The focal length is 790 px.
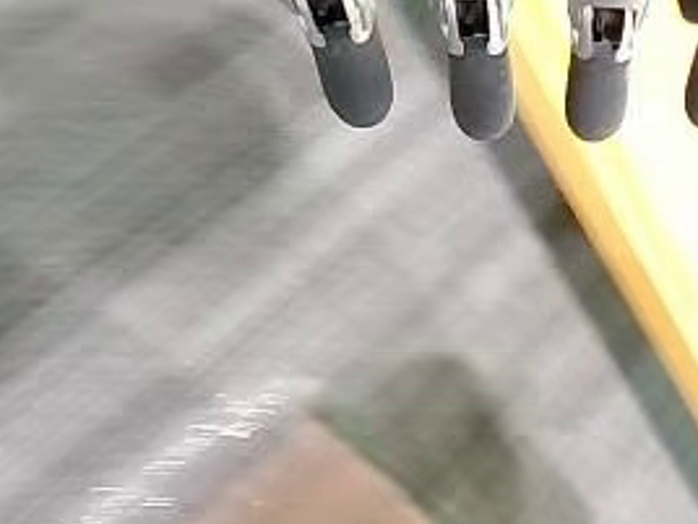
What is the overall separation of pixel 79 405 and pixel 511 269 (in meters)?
0.33

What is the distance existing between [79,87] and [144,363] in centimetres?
18.0

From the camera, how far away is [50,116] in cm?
54.0

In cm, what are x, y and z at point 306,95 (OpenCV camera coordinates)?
(-2.8, -11.9, 58.7)

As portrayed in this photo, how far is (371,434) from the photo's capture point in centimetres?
64.1

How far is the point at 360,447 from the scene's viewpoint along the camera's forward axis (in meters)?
0.64

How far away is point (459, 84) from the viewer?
0.18 metres

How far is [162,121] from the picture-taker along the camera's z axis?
55.9cm

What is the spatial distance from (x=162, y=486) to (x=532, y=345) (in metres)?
0.30

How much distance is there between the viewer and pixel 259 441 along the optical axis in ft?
2.00

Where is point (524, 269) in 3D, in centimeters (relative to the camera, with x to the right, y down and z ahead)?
(15.0, 0.7, 67.0)

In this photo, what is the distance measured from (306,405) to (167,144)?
8.25 inches

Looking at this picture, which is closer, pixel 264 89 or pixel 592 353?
pixel 264 89

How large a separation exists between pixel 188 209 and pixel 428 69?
0.20 m

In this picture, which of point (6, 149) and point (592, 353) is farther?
point (592, 353)

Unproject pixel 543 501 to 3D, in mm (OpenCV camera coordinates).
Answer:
(177, 223, 712)

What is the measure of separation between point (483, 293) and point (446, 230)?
65mm

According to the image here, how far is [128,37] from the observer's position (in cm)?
54.6

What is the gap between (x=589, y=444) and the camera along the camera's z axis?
0.72 meters

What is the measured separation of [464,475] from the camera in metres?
0.68
